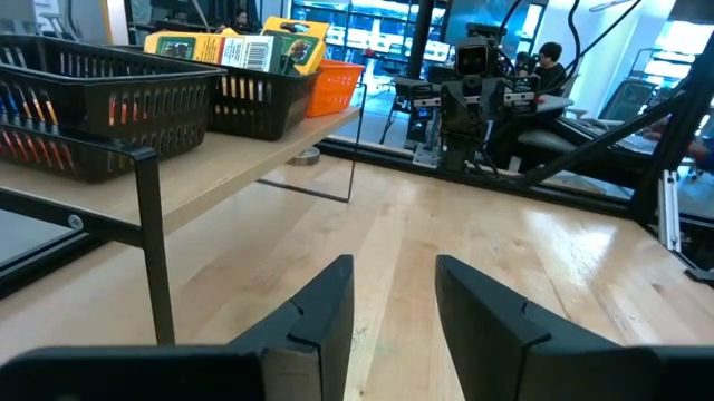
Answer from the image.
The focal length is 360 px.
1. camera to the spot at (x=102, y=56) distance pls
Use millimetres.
Approx. 263 mm
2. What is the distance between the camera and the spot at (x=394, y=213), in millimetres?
Approx. 561 mm
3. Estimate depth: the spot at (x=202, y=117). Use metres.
Approx. 0.237 m
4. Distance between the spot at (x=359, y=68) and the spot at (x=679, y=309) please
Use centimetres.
Approx. 48.8 cm
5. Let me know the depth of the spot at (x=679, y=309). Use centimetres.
Approx. 43.4 cm
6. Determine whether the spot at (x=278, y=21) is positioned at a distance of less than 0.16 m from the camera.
No
